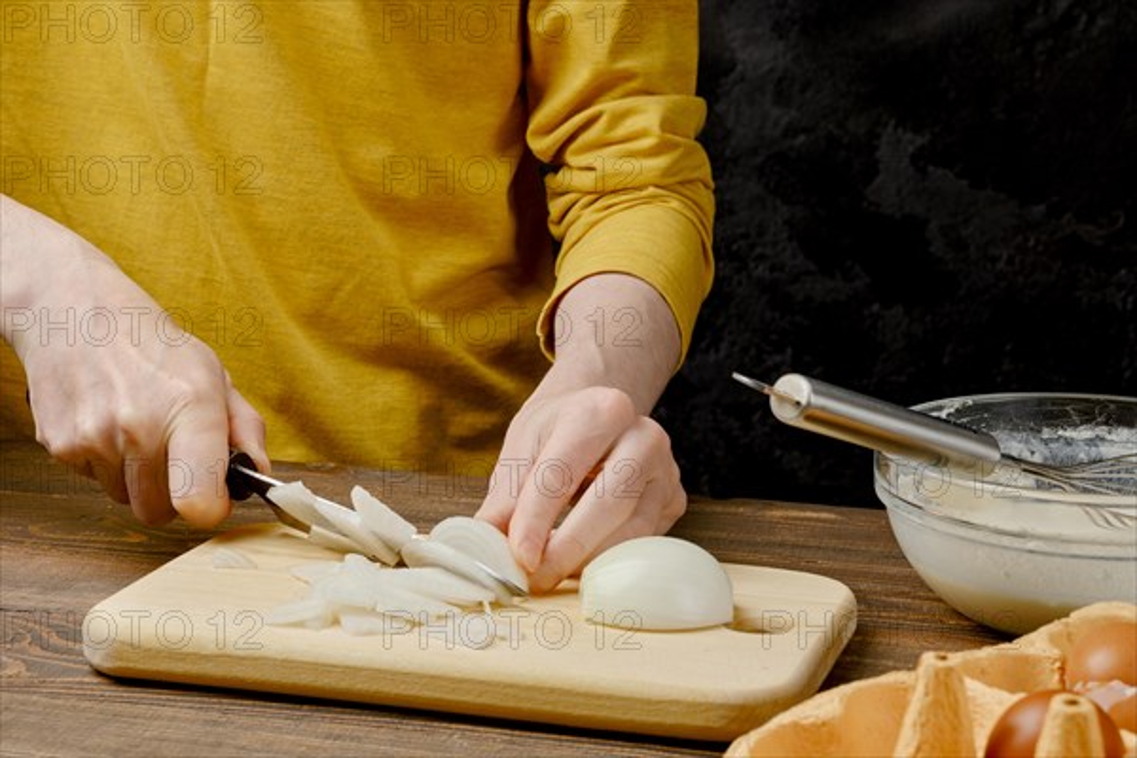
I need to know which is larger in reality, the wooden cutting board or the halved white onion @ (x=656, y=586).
The wooden cutting board wins.
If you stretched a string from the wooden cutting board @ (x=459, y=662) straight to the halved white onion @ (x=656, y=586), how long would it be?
approx 105 mm
